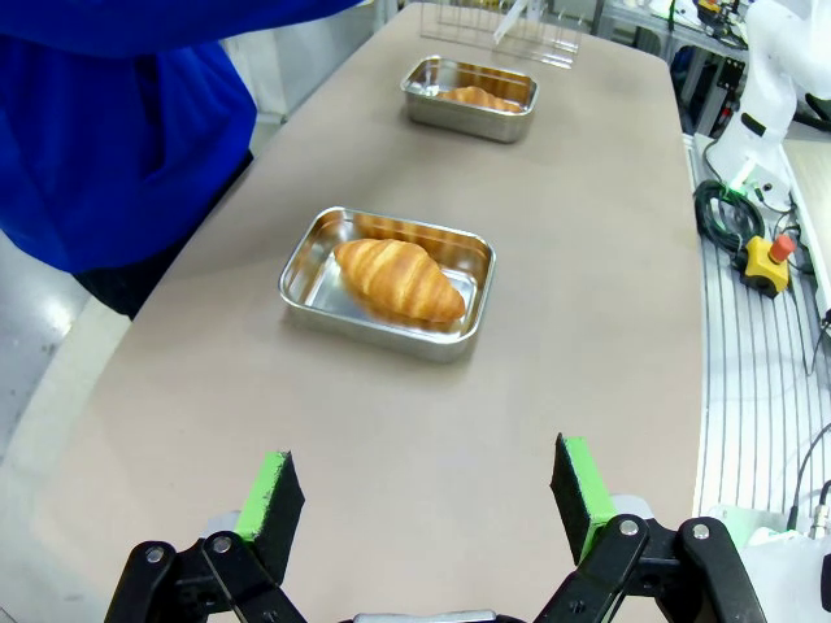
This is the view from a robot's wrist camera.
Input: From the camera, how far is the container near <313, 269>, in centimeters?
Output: 47.2 cm
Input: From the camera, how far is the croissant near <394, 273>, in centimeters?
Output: 43.6 cm
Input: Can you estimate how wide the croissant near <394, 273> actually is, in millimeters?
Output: 70 mm
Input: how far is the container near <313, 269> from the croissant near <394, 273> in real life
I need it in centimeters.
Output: 9.2 cm
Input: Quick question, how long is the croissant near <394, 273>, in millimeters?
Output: 130 mm
